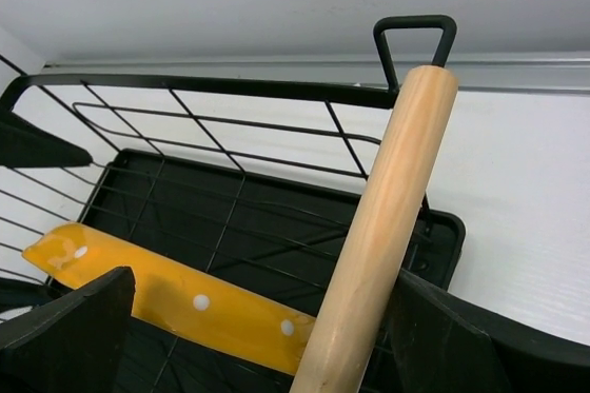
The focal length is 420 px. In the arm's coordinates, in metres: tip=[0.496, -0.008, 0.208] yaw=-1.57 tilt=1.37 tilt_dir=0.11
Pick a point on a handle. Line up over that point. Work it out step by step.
Handle: at (382, 233)
Spot straight below the gripper: (390, 358)
Gap right in the picture: about 0.048 m
Gap up in the picture: about 0.005 m
Picture right, in the arm's axes = (cos(yaw), sin(yaw)) = (cos(-1.57), sin(-1.57)) = (0.001, -1.000)
Picture up, in the arm's axes = (-sin(yaw), cos(yaw)) = (1.000, 0.001)
Move = gap right * picture right + gap up * picture up = 0.048 * (0.001, -1.000) + 0.005 * (1.000, 0.001) = (0.005, -0.048) m
Target = tip + move = (0.496, -0.008) + (0.005, -0.048) = (0.501, -0.056) m
Length of the move = sqrt(0.005^2 + (-0.048)^2) = 0.048 m
Lined up to begin with (within 0.02 m)? 0.048 >= 0.02, so no
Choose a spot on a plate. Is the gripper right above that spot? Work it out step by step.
Plate: at (203, 307)
Spot straight below the gripper: (390, 358)
Gap right in the picture: about -0.027 m
Gap up in the picture: about -0.006 m (measured in the arm's xy plane; from this camera angle, the point appears above the landing spot)
Picture right, in the arm's axes = (cos(yaw), sin(yaw)) = (cos(-1.57), sin(-1.57)) = (0.001, -1.000)
Picture up, in the arm's axes = (-sin(yaw), cos(yaw)) = (1.000, 0.001)
Move = gap right * picture right + gap up * picture up = -0.027 * (0.001, -1.000) + (-0.006) * (1.000, 0.001) = (-0.006, 0.027) m
Target = tip + move = (0.496, -0.008) + (-0.006, 0.027) = (0.490, 0.019) m
Length of the move = sqrt((-0.006)^2 + 0.027^2) = 0.028 m
Lined up (within 0.02 m)? 0.028 >= 0.02, so no
